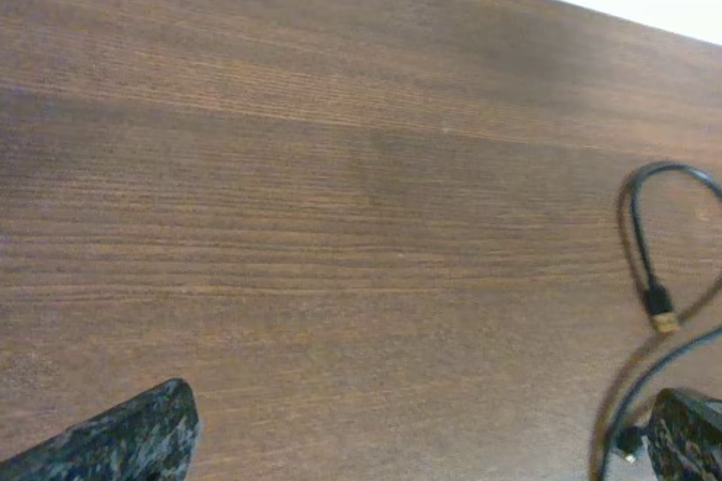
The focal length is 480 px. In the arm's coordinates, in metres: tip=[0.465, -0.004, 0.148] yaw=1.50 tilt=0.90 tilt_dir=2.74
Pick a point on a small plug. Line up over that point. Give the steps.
Small plug: at (657, 299)
Going straight down, the gripper lands at: (307, 420)
Offset right in the picture ≈ 0.242 m
Offset up in the picture ≈ 0.085 m
Picture right, in the arm's axes = (cos(yaw), sin(yaw)) = (cos(1.50), sin(1.50)) = (0.071, 0.997)
Picture up, in the arm's axes = (-sin(yaw), cos(yaw)) = (-0.997, 0.071)
Move = offset right · picture right + offset up · picture up = 0.242 · (0.071, 0.997) + 0.085 · (-0.997, 0.071) = (-0.068, 0.247) m
Goal = tip + move = (0.465, -0.004) + (-0.068, 0.247) = (0.397, 0.243) m
Length of the move = √((-0.068)² + 0.247²) = 0.256 m
Lined up already (within 0.02 m)? 0.256 ≥ 0.02, so no
